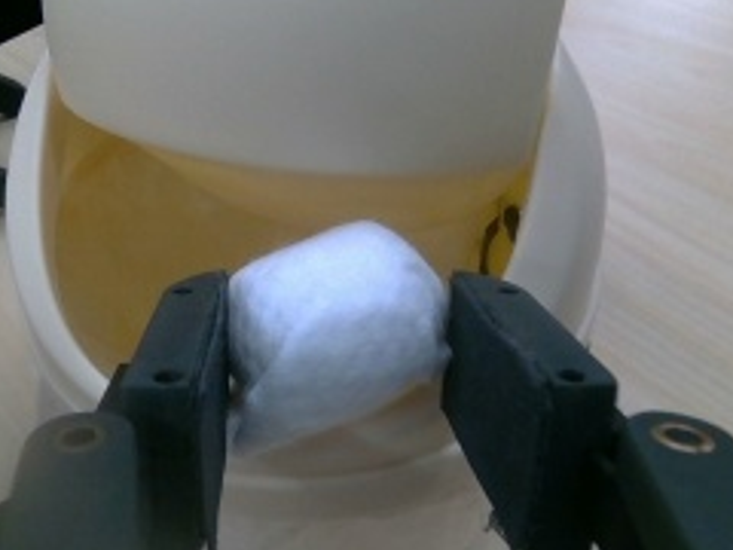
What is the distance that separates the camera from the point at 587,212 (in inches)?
5.00

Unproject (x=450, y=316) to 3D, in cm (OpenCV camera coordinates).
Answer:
(1.2, 0.6, 10.3)

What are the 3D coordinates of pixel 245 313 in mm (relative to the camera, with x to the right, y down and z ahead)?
(-18, 6, 97)

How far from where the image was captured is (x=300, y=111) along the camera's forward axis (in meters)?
0.108

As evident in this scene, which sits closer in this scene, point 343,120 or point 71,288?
point 343,120

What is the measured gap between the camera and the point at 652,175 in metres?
0.358

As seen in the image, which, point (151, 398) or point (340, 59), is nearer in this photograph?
point (151, 398)

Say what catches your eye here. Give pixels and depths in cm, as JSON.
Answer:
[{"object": "white wad", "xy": [331, 331], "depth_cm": 9.2}]

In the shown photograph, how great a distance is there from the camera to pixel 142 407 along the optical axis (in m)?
0.069

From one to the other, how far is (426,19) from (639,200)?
27.5 centimetres

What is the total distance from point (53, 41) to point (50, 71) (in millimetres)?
17

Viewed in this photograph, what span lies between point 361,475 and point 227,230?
0.343 ft

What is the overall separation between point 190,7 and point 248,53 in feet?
0.039

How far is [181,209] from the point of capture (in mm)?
185

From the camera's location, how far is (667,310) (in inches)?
11.96

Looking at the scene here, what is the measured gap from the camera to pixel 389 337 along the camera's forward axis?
9.4 centimetres

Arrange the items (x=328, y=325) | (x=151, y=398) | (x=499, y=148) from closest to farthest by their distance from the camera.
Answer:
(x=151, y=398) < (x=328, y=325) < (x=499, y=148)

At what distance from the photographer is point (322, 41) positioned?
10.3 cm
